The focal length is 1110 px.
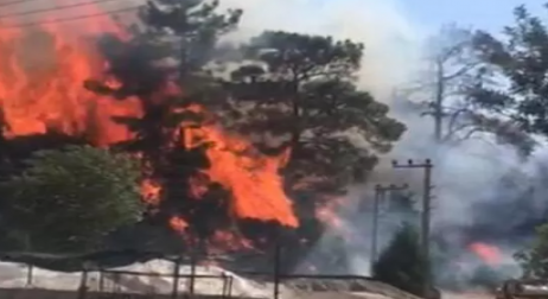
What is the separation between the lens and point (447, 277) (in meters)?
50.4

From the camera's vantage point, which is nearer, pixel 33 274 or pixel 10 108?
pixel 33 274

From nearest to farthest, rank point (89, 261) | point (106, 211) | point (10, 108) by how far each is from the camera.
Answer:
point (89, 261) < point (106, 211) < point (10, 108)

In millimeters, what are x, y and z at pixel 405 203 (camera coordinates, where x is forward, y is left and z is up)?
(50402, -5981, -2463)

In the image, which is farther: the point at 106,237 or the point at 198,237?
the point at 198,237

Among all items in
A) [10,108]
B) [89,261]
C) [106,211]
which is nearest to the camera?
[89,261]

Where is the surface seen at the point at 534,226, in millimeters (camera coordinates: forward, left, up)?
(49257, -11637, -3422)

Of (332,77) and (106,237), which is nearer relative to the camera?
(106,237)

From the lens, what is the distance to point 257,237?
47.3 meters

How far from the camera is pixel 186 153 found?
153ft

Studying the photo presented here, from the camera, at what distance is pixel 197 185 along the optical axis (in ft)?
154

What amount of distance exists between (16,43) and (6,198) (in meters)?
7.60

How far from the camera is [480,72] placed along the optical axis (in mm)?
45754

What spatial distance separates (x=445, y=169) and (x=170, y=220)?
13.3 meters

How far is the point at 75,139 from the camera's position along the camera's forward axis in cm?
4530

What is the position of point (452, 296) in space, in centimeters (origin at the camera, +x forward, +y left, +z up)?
(4853, -784, -643)

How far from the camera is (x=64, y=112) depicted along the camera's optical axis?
1824 inches

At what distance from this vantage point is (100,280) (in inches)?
1065

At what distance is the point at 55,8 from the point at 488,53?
17.8 metres

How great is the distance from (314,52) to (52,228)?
15.4 m

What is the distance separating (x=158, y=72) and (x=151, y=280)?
19827 mm

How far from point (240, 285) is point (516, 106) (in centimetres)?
962

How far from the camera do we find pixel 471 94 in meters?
48.1
